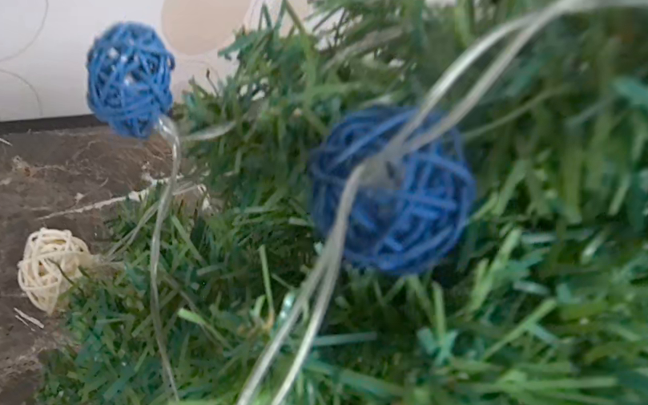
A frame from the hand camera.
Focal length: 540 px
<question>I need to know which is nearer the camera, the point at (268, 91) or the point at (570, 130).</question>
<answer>The point at (268, 91) and the point at (570, 130) differ in depth, and the closer of them is the point at (570, 130).</answer>
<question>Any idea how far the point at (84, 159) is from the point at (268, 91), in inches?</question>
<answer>Measured in 3D, the distance from the point at (84, 159) to the point at (268, 91) is 15.2 in.</answer>
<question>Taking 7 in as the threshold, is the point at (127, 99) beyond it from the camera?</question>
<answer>No</answer>
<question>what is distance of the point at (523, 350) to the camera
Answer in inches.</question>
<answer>From the lens, the point at (523, 350) is about 4.6 in away.</answer>
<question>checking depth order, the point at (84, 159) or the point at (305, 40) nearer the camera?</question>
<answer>In this photo, of the point at (84, 159) and the point at (305, 40), the one closer to the camera is the point at (305, 40).</answer>
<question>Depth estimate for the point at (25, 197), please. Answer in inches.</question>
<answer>In this image, the depth of the point at (25, 197) is roughly 16.5 in.</answer>
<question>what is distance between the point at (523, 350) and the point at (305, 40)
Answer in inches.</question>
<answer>The straight-line distance between the point at (523, 350) and the point at (305, 40) is 3.6 in.</answer>
